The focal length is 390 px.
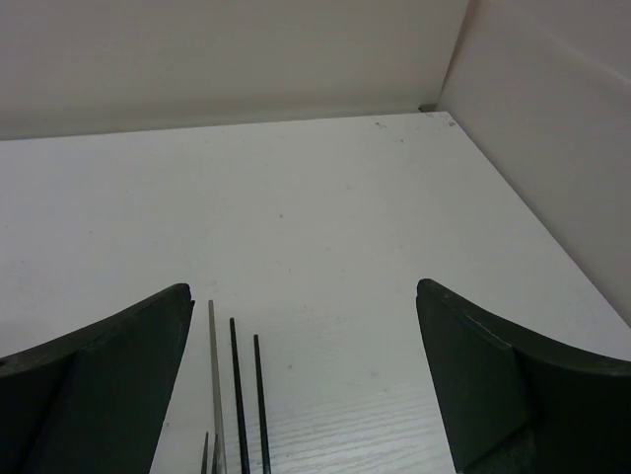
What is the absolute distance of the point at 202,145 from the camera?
0.452 meters

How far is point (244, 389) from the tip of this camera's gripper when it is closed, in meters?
0.150

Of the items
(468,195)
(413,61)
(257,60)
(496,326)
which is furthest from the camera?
(413,61)

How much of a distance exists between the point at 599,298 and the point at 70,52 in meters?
0.581

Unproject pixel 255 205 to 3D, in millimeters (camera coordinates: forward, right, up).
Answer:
(389, -61, 34)

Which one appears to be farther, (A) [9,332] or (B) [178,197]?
(B) [178,197]

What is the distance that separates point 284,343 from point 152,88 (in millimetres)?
360

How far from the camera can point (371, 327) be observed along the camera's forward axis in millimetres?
304

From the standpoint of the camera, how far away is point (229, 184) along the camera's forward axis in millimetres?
409

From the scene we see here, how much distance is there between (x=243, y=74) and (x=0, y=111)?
283 mm

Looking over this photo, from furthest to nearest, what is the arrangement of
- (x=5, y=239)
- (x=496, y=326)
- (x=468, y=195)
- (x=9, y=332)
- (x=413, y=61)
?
(x=413, y=61) → (x=468, y=195) → (x=5, y=239) → (x=9, y=332) → (x=496, y=326)

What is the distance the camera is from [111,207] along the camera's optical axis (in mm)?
375

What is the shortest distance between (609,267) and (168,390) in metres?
0.376

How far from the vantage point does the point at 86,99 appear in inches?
18.10

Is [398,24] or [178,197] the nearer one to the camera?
[178,197]

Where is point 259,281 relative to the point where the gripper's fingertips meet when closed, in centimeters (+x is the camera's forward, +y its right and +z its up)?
(17.8, -4.3, -1.6)

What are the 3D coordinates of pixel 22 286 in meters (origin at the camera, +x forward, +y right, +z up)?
(0.309, -0.237, -0.038)

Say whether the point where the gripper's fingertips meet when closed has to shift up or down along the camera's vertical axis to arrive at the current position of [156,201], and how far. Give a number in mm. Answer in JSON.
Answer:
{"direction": "up", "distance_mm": 57}

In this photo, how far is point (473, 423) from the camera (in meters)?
0.097

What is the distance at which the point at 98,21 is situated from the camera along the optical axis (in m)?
0.402

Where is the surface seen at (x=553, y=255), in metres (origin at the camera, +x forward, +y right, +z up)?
(0.370, 0.226, -0.015)

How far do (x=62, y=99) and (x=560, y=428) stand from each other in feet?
1.813

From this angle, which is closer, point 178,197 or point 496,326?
point 496,326

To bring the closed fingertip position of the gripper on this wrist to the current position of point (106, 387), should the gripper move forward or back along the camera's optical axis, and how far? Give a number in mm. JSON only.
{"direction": "back", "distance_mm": 60}

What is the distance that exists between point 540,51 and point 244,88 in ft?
1.103

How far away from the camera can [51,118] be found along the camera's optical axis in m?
0.467

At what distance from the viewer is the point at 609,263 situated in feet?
1.117
